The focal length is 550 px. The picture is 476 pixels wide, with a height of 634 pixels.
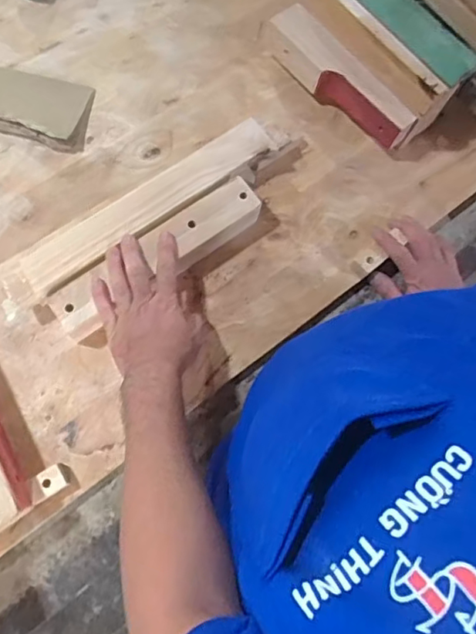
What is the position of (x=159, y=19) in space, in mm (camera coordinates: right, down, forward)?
(-121, -457, 799)

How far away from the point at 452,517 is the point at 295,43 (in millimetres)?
665

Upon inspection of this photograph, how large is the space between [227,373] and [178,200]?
219 mm

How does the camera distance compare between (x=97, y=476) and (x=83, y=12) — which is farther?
(x=83, y=12)

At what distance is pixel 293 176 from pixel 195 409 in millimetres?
336

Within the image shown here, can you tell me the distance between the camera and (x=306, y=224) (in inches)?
28.86

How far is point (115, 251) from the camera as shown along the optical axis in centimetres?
63.8

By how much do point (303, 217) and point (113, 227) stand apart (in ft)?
0.829

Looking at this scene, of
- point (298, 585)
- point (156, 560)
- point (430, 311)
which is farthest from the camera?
point (156, 560)

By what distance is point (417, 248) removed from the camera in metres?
0.709

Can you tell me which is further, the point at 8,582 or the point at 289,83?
the point at 289,83

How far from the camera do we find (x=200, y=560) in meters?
0.428

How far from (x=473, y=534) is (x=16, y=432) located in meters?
0.553

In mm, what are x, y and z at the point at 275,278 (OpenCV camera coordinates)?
(48, -52, 713)

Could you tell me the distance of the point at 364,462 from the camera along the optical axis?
249mm

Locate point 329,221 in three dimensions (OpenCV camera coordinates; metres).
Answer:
(0.121, -0.129, 0.737)

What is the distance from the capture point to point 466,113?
799 millimetres

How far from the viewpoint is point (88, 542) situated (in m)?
0.643

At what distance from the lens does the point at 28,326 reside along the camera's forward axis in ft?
2.191

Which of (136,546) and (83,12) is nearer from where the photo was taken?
(136,546)

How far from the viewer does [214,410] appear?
69.0 centimetres

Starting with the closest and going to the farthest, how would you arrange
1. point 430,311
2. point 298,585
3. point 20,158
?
point 298,585 < point 430,311 < point 20,158

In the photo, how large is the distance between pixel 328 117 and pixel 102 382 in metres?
0.484
